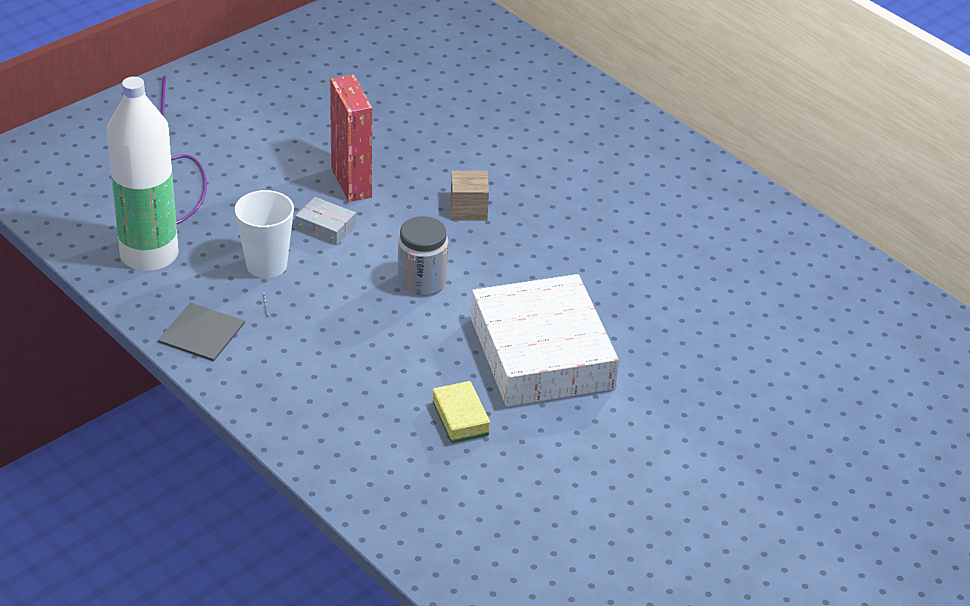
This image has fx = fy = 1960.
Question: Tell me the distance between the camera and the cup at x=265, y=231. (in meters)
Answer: About 2.86 m.

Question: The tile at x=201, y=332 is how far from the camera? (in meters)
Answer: The camera is 2.83 m from the tile at x=201, y=332.

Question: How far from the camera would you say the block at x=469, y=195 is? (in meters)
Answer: Looks like 3.03 m.

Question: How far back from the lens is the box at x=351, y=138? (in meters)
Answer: Around 3.00 m.

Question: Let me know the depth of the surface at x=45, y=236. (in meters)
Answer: The depth is 2.99 m.

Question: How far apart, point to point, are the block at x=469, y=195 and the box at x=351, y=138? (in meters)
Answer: 0.20 m or so.

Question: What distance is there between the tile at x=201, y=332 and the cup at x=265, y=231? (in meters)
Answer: Roughly 0.17 m.

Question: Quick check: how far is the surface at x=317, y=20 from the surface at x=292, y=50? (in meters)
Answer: About 0.10 m.

